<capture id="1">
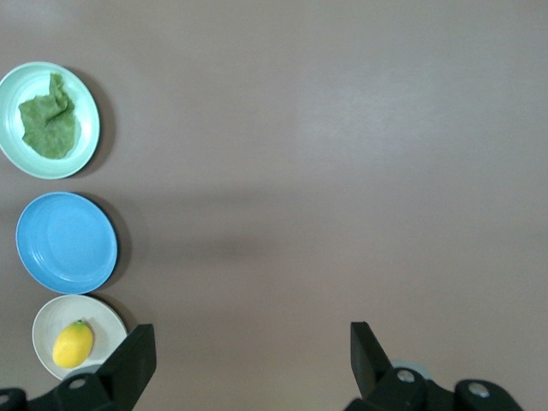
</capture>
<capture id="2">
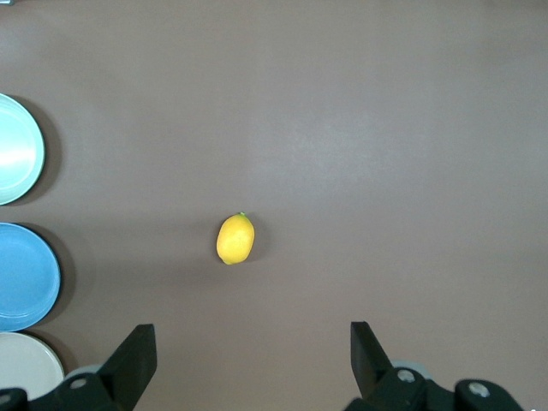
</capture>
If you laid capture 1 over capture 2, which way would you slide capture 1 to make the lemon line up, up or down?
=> up
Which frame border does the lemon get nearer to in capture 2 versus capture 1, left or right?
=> right
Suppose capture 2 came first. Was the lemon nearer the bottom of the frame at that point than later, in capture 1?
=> no
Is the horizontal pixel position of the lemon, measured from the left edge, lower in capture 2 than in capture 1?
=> no
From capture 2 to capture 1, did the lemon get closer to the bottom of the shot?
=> yes
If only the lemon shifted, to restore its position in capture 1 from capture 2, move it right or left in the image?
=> left
